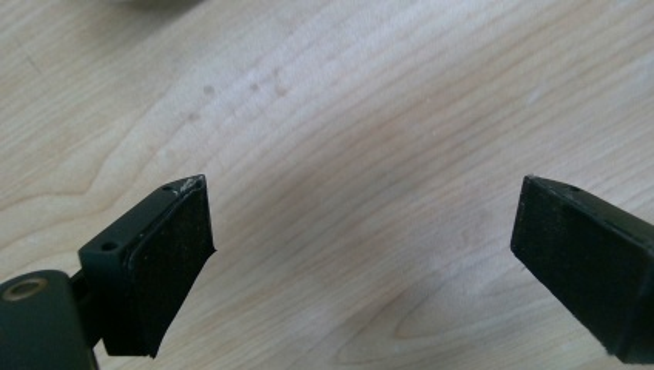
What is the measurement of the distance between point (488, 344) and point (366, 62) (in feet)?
0.402

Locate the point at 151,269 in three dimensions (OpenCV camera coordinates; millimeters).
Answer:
(-35, 17, 67)

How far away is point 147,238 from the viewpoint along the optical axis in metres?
0.066

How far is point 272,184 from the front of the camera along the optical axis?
0.429ft

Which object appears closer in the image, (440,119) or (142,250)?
(142,250)

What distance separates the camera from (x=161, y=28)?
123mm

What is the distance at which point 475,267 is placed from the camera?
0.428 ft

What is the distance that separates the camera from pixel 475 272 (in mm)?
131

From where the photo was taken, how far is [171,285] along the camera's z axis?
0.075 m

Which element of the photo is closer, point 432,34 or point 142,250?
point 142,250

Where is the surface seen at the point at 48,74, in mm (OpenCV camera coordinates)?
(-109, -43, 130)

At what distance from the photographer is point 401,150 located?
0.124 meters

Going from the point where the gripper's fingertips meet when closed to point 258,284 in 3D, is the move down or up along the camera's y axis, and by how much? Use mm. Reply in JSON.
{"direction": "down", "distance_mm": 35}

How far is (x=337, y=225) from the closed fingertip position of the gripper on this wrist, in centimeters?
2.3

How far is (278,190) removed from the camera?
0.131 meters

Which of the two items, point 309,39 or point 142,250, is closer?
point 142,250

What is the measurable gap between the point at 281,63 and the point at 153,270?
0.276 feet

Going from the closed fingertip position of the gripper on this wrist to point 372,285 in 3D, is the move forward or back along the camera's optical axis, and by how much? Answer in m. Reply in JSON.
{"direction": "forward", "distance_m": 0.023}

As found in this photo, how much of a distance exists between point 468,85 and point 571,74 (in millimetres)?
35

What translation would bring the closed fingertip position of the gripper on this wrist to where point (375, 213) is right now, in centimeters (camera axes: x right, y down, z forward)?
(0.9, 0.5, 1.7)

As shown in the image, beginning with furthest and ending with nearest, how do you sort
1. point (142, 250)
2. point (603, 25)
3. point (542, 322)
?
point (542, 322) > point (603, 25) > point (142, 250)

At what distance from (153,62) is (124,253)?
92 millimetres

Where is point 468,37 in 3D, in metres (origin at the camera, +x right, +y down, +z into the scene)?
(0.049, -0.051, 0.115)

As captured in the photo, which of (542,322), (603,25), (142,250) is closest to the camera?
(142,250)

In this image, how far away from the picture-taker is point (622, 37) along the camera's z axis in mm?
111

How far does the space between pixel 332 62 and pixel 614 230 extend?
94 mm

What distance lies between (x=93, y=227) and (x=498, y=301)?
0.170 meters
